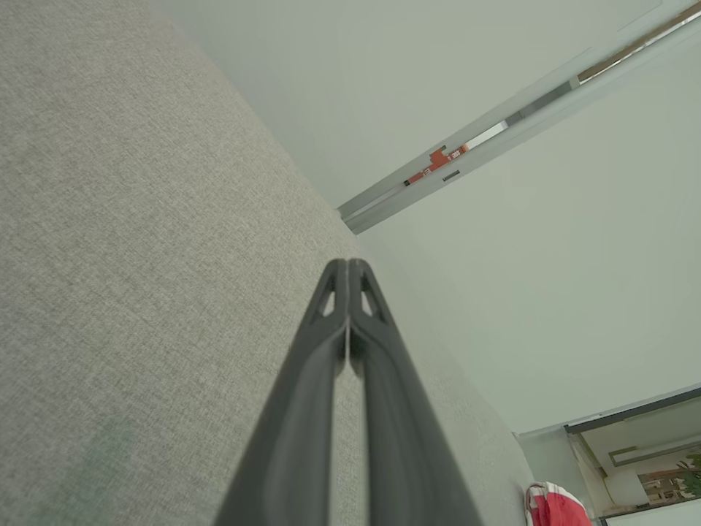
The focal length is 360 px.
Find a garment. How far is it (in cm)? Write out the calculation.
Pixel: (556, 505)
Opposite edges: (524, 503), (581, 503)
Size in pixels = 581 - 524 = 57 px
Real size ≈ 7.4 cm
Distance from the camera = focal length × real size / size in pixels = 360 × 7.4 / 57 = 46.7 cm
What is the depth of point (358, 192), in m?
0.763
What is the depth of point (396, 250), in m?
0.822
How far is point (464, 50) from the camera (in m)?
0.600
